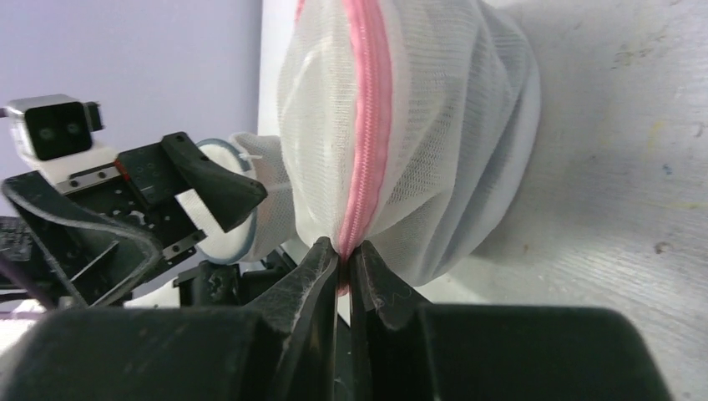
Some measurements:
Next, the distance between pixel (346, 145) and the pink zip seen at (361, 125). 0.010 metres
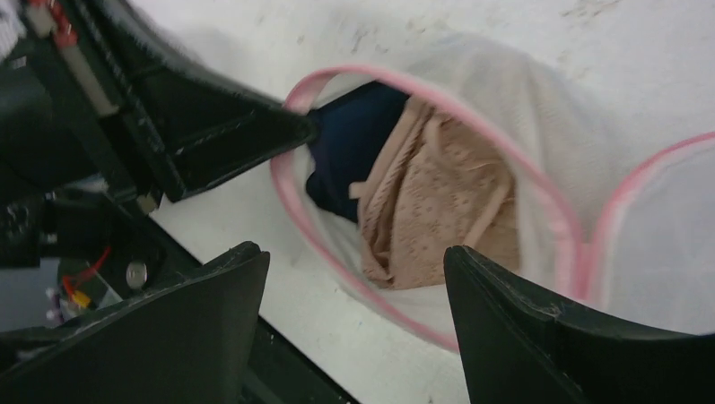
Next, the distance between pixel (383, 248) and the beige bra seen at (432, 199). 0.039 metres
